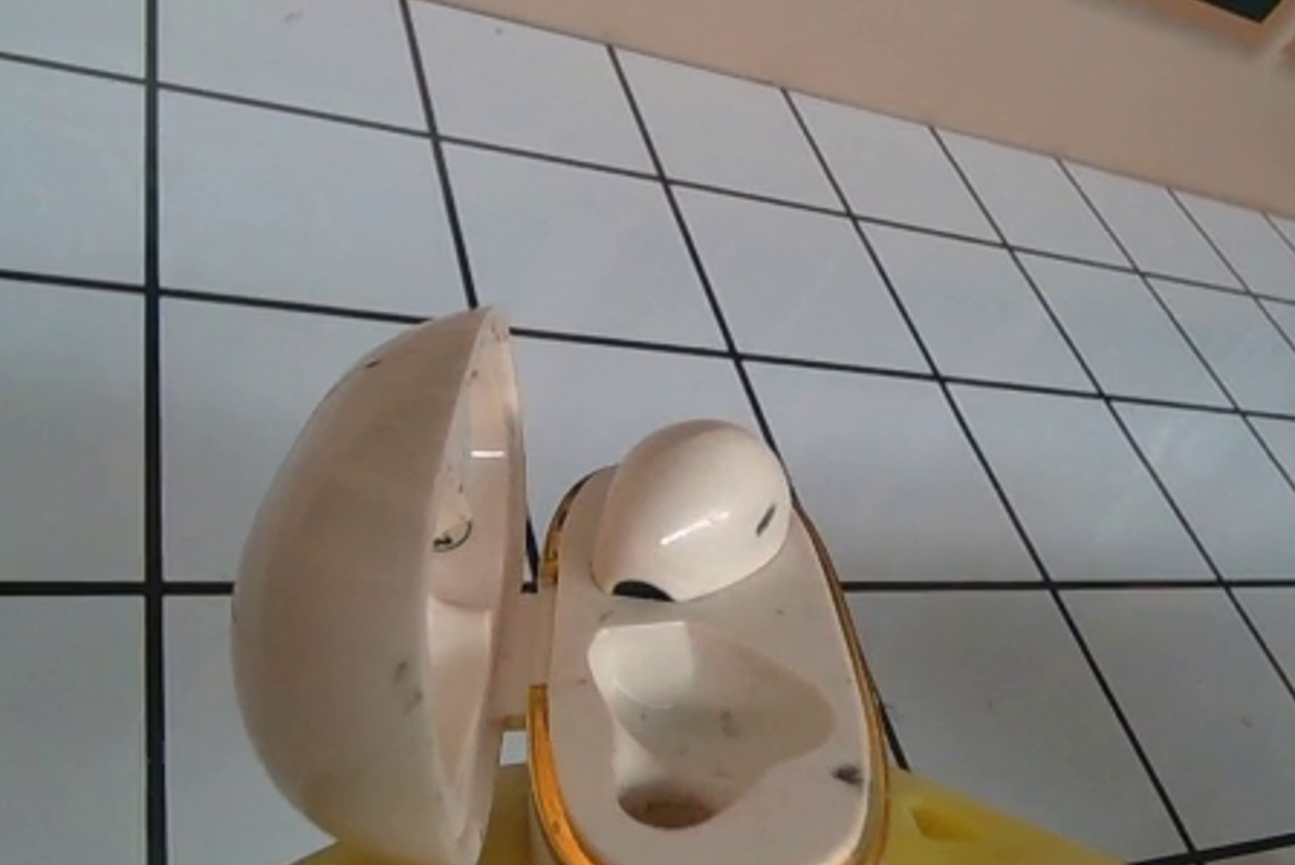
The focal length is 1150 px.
Q1. Suppose a caption reads 'the lid appears on the right side of the earbud at (x=700, y=501)'. Is the caption in error?
Options: yes | no
A1. yes

Q2. A box must be placed so both the earbud at (x=700, y=501) and the lid are to its right in the image. Which one should it sit just beside, the earbud at (x=700, y=501) or the lid?
Options: the earbud | the lid
A2. the lid

